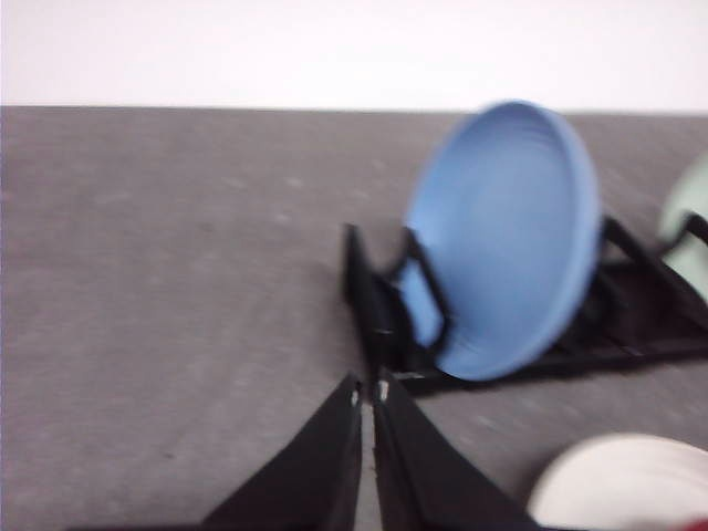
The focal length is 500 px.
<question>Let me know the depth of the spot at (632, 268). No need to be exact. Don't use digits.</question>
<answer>Forty-eight centimetres</answer>
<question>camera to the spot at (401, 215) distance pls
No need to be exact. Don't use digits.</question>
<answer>Fifty-six centimetres</answer>
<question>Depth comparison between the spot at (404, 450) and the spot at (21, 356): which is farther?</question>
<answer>The spot at (21, 356)</answer>
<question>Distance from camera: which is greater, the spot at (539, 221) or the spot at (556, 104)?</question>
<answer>The spot at (556, 104)</answer>
